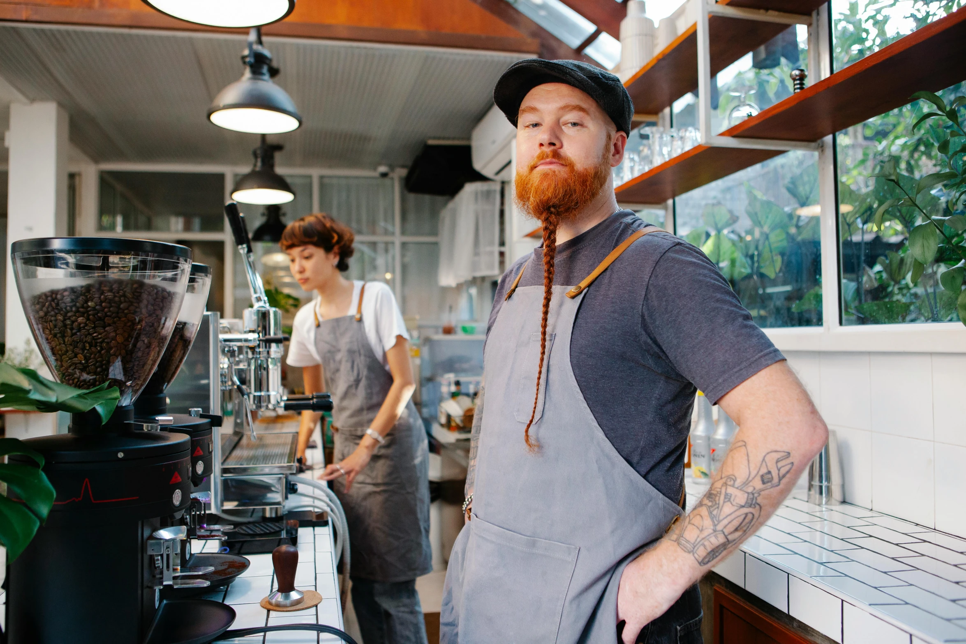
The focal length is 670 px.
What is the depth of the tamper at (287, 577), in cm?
104.6
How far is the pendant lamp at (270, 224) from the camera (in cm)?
480.1
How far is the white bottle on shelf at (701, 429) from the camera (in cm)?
206.2
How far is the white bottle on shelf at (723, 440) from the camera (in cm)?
191.2
